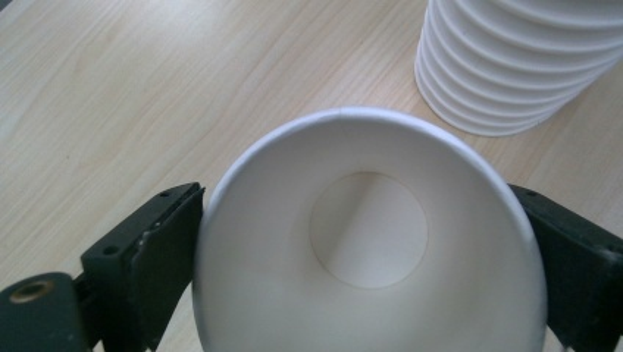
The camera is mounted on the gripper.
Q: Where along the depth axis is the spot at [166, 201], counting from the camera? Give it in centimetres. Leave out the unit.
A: 7.6
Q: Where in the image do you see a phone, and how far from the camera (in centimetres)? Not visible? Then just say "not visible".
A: not visible
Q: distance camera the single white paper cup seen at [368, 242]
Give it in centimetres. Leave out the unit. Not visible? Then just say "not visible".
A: 12.4
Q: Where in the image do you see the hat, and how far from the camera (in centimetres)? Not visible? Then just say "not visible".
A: not visible
